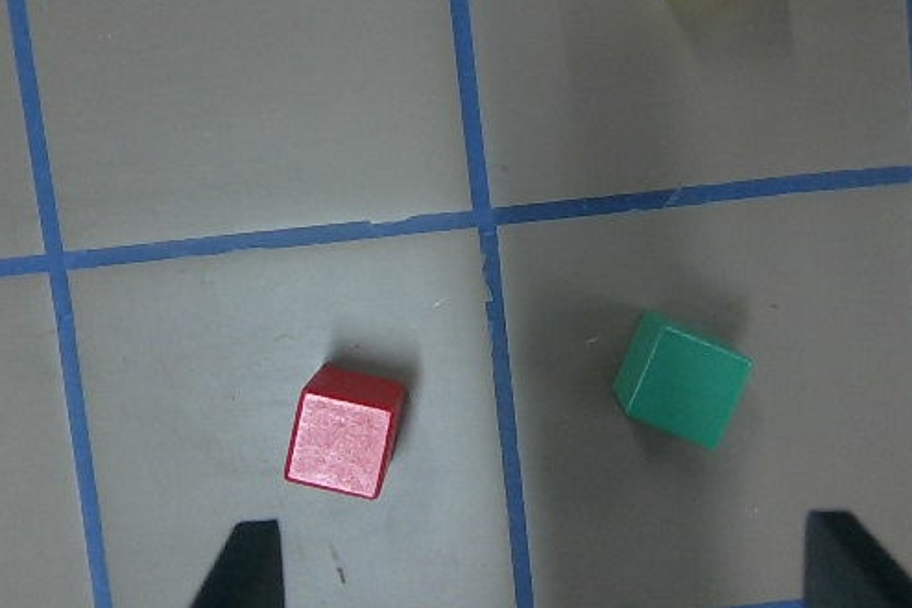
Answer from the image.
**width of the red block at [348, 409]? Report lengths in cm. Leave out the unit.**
5.0

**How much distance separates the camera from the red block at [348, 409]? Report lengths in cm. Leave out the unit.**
42.9

